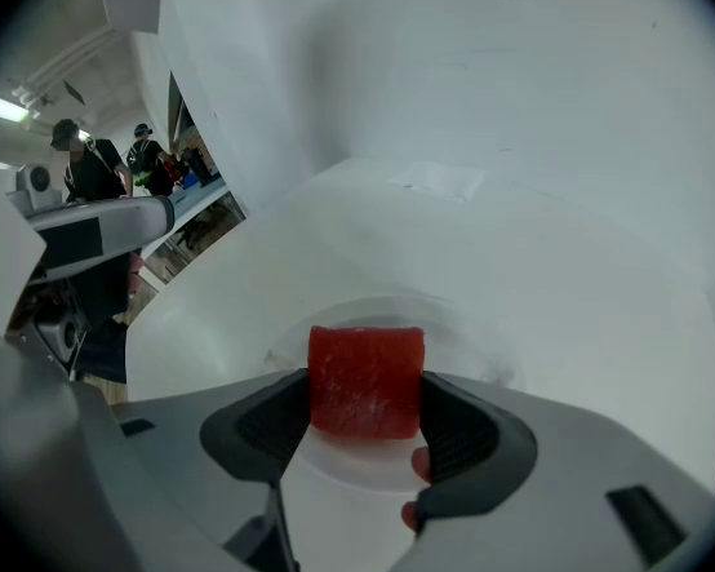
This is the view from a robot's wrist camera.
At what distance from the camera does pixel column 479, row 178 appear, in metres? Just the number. 0.249
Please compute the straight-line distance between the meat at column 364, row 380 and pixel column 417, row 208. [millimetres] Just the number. 227
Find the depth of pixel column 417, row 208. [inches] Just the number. 9.5
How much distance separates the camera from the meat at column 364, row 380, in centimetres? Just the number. 9.0
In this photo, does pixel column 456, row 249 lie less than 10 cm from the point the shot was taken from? no
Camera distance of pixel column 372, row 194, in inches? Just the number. 11.4
